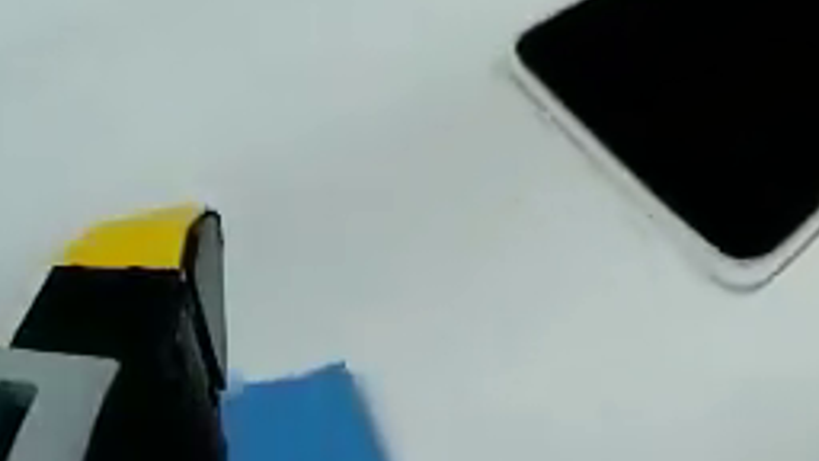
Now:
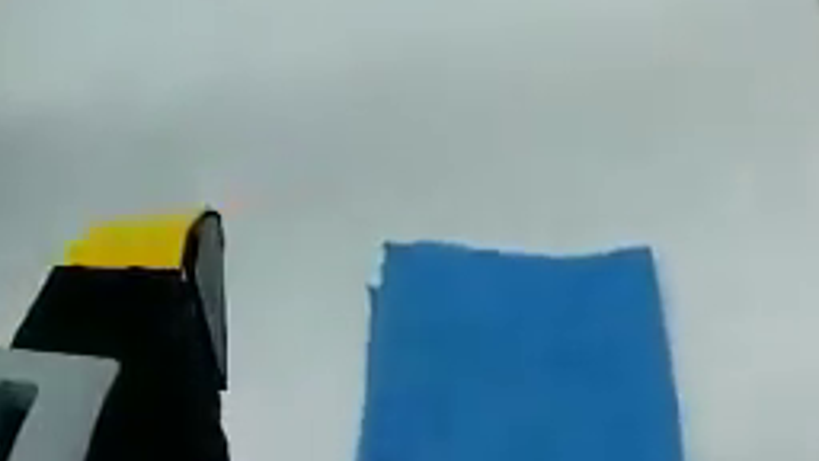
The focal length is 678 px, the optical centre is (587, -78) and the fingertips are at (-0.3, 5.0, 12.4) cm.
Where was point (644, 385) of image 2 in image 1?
out of view
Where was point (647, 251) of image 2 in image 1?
[343, 365]
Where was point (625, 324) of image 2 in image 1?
[335, 438]
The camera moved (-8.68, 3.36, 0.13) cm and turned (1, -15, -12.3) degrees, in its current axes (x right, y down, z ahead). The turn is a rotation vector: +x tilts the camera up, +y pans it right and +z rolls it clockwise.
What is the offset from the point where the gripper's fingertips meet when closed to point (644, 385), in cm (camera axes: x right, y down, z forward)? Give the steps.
Same point in image 1: out of view, so can't triangulate
Estimated depth: about 16.7 cm
Right of the camera: about 1.7 cm
Down from the camera: about 13.8 cm
From the fingertips = (right, down, depth) - fingertips = (1.7, 13.8, 16.7) - (-0.3, 5.0, 12.4) = (2.0, 8.8, 4.3) cm
Would the fingertips close on that exact spot? no
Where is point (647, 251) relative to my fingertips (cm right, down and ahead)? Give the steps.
Same point in image 1: (343, 365)
Lens distortion: too large to triangulate
Estimated depth: about 20.7 cm
Right of the camera: about 2.0 cm
Down from the camera: about 11.0 cm
From the fingertips = (right, down, depth) - fingertips = (2.0, 11.0, 20.7) - (-0.3, 5.0, 12.4) = (2.3, 6.0, 8.3) cm
Would the fingertips close on that exact spot? no
